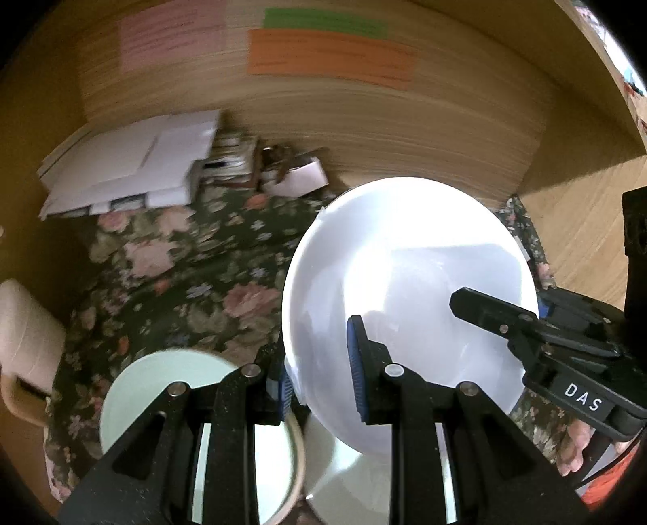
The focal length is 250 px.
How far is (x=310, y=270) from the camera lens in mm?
102

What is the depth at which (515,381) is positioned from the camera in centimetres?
8.9

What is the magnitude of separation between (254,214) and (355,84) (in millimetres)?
202

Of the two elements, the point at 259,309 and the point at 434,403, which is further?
the point at 259,309

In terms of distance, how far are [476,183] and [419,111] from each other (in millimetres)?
191

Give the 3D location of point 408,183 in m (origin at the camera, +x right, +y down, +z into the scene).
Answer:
(0.041, -0.037, 0.111)

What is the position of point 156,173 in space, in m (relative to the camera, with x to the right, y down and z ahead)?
(-0.137, -0.071, 0.160)

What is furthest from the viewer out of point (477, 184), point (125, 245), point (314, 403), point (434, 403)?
point (477, 184)

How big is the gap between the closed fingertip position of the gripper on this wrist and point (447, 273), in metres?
0.080

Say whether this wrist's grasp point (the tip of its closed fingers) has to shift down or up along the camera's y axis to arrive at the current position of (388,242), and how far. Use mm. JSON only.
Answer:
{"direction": "up", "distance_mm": 44}

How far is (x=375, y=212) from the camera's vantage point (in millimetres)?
117

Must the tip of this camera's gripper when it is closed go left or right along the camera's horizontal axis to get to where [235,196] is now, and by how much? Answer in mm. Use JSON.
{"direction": "left", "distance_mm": 81}

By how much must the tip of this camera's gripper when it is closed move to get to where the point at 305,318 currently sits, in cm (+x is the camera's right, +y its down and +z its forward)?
(-0.7, -1.2, -3.3)

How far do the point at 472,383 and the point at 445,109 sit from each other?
0.355 meters

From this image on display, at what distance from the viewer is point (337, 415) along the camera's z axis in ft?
0.288

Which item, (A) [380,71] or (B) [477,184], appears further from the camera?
(B) [477,184]

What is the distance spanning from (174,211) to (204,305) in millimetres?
103

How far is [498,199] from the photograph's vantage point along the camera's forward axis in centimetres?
40.7

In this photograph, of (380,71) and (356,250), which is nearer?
(356,250)

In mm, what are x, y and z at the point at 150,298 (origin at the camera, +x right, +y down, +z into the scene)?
(-196, 44, 229)

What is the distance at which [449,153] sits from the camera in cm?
33.1

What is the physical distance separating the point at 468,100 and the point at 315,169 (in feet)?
0.842

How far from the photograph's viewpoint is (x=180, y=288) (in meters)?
0.246

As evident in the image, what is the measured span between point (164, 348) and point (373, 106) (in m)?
0.373

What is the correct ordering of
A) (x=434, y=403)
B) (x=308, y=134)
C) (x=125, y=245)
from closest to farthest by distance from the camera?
(x=434, y=403) → (x=125, y=245) → (x=308, y=134)

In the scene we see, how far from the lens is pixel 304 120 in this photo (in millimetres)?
282

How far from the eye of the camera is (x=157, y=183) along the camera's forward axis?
153 millimetres
